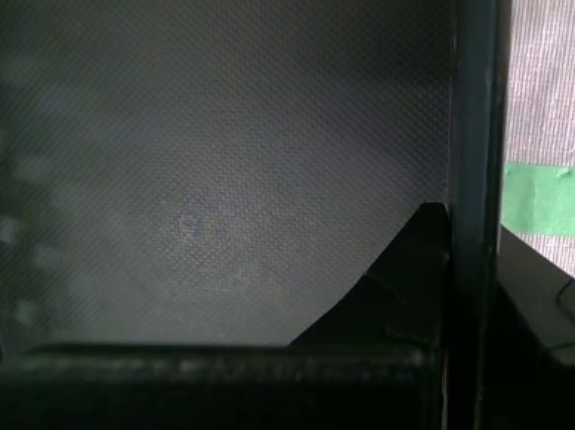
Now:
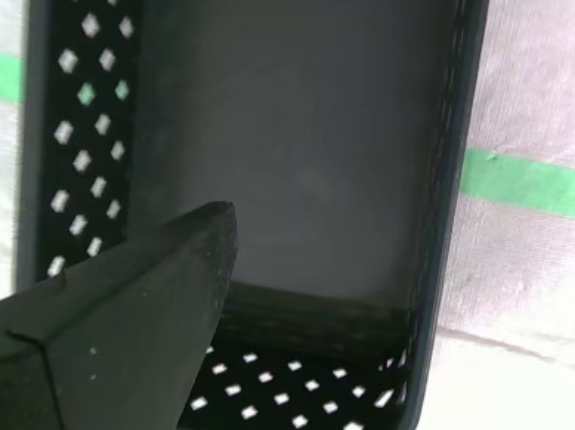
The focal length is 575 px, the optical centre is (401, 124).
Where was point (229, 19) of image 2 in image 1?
[127, 14]
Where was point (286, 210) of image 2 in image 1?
[266, 281]
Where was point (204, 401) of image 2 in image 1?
out of view
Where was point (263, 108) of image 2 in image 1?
[205, 141]
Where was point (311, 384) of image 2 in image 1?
out of view
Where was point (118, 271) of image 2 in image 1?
on the gripper
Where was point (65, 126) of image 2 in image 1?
out of view
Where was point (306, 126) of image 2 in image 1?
[273, 160]
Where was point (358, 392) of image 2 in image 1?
out of view
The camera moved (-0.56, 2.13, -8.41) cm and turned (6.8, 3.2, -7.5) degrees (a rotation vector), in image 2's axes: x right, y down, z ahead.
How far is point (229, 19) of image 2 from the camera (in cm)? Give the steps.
Match in image 1: (127, 14)
Lens distortion: small
With the camera's turn undone = (127, 14) rotated by (-6.8, -3.2, 7.5) degrees = (105, 44)
Disparity in x = 105 - 229 = -124 px
Pixels from centre = 105 - 401 = -296 px
Depth = (focal length · move right - pixels from centre · move ahead) / disparity = (575 · (-0.56) - (-296) · (-8.41)) / (-124) = (-322 - 2489.36) / (-124) = -2811.36 / (-124) = 22.7 cm
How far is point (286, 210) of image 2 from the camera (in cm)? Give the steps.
Match in image 1: (266, 281)
Lens distortion: small
With the camera's turn undone = (266, 281) rotated by (-6.8, -3.2, 7.5) degrees = (200, 338)
Disparity in y = 338 - 210 = 128 px
Pixels from centre = 338 - 124 = 214 px
Depth = (focal length · move down - pixels from centre · move ahead) / disparity = (575 · 2.13 - 214 · (-8.41)) / 128 = (1224.75 - (-1799.74)) / 128 = 3024.49 / 128 = 23.6 cm
